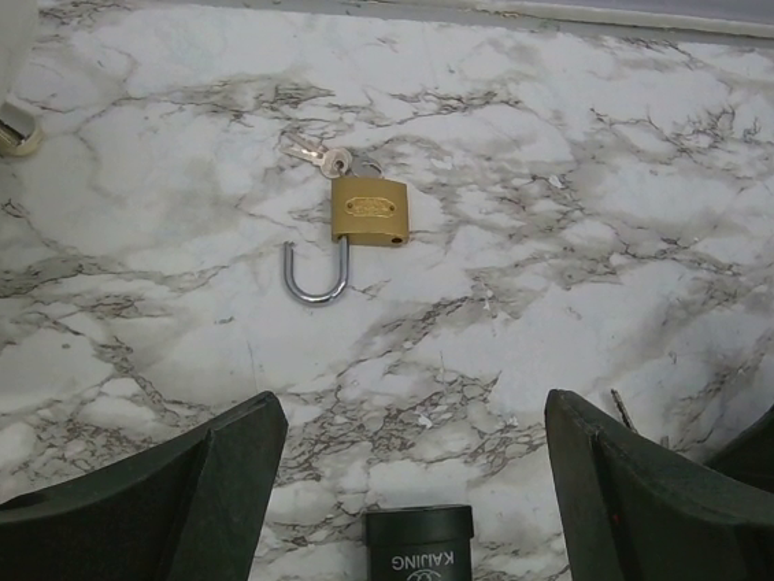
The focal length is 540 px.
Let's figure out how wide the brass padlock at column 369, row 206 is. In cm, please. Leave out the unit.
4.6

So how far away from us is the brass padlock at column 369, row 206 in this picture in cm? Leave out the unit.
33.1

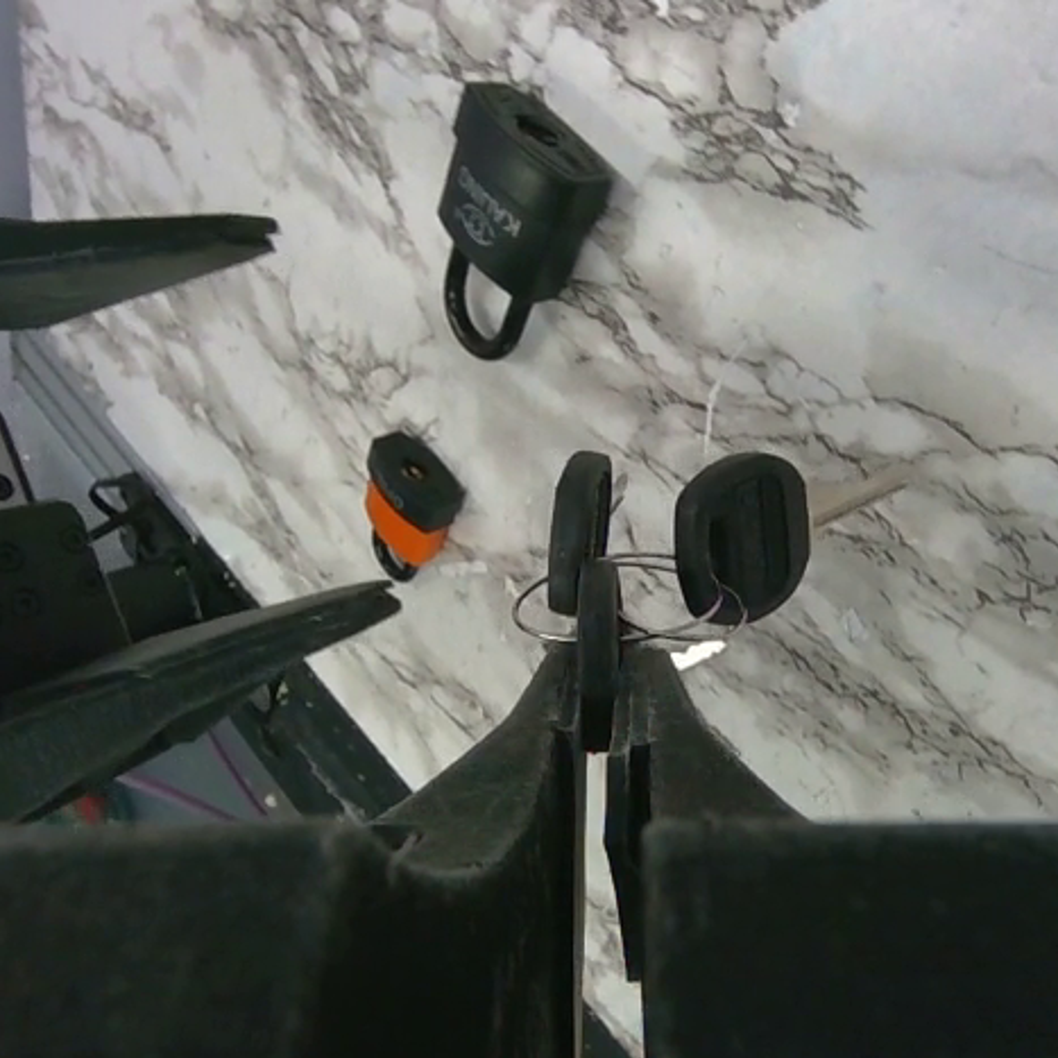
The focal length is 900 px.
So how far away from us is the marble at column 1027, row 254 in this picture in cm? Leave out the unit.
21.3

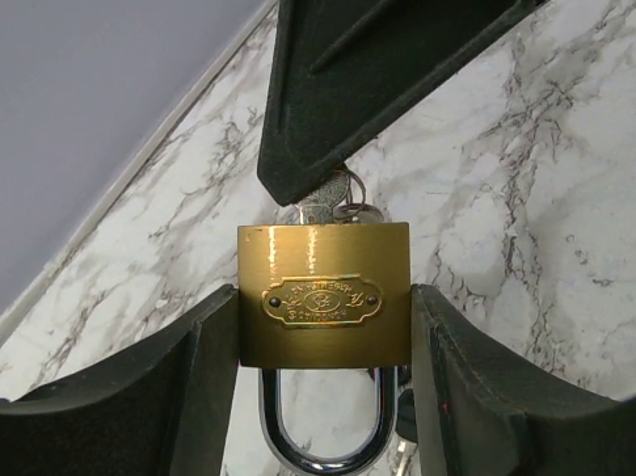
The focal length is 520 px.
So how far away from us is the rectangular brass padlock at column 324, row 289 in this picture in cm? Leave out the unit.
13.5

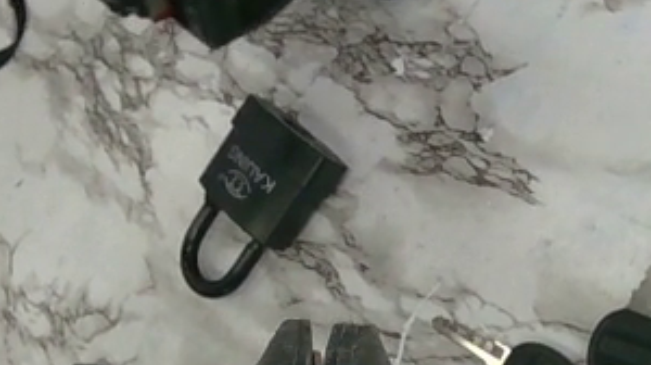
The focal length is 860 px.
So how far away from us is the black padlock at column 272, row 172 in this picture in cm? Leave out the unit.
36.2

